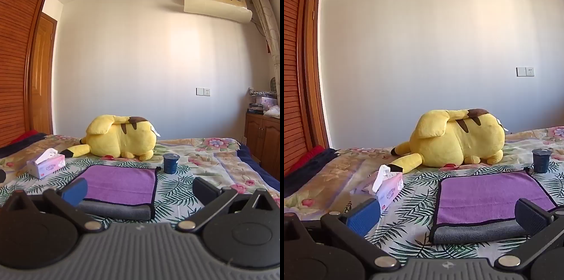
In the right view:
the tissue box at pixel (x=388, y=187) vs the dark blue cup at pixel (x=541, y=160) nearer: tissue box
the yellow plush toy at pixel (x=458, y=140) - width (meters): 0.212
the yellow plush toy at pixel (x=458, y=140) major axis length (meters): 0.378
